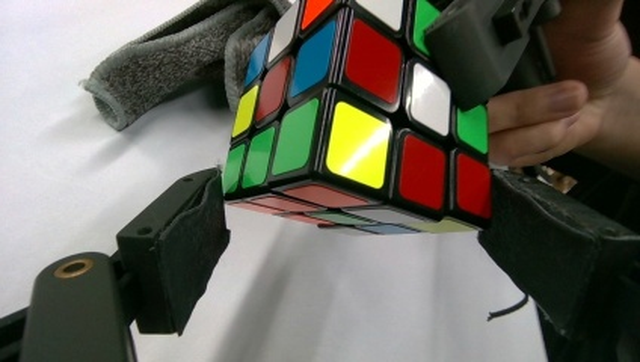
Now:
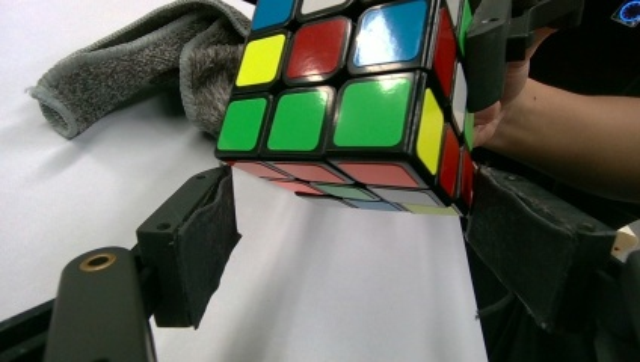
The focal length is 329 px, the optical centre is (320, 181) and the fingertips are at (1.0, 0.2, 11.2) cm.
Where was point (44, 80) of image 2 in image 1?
[96, 73]
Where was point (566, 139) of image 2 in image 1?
out of view
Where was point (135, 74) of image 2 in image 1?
[181, 66]
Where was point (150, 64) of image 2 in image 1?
[196, 55]
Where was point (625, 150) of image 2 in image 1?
out of view
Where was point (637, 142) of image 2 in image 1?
out of view
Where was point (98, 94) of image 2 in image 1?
[146, 86]
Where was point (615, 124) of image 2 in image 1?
out of view
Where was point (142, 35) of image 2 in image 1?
[189, 26]
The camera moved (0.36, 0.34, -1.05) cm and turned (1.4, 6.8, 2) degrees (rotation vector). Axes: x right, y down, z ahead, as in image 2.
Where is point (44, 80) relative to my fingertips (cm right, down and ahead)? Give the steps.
In image 1: (96, 73)
Lens distortion: small
With the camera's turn undone = (96, 73) rotated by (-1.4, -6.8, -2) degrees = (32, 81)
Shift in x = 32 - 44 = -12 px
Pixels from centre = 32 - 320 = -288 px
Depth = (focal length × move right - pixels from centre × move ahead) / shift = (329 × 0.36 - (-288) × (-1.05)) / (-12) = (118.44 - 302.4) / (-12) = -183.96 / (-12) = 15.3 cm
Right of the camera ≈ -13.0 cm
Down from the camera ≈ -4.7 cm
Offset = (right, down, depth) - fingertips = (-13.0, -4.7, 15.3) - (1.0, 0.2, 11.2) = (-14.0, -4.9, 4.1) cm
Between the fingers? no
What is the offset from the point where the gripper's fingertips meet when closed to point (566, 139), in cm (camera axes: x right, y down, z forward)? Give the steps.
In image 1: out of view, so can't triangulate
Estimated depth ≈ 24.1 cm
Right of the camera ≈ 18.3 cm
Down from the camera ≈ -3.1 cm
Offset = (right, down, depth) - fingertips = (18.3, -3.1, 24.1) - (1.0, 0.2, 11.2) = (17.3, -3.3, 12.9) cm
Between the fingers? no
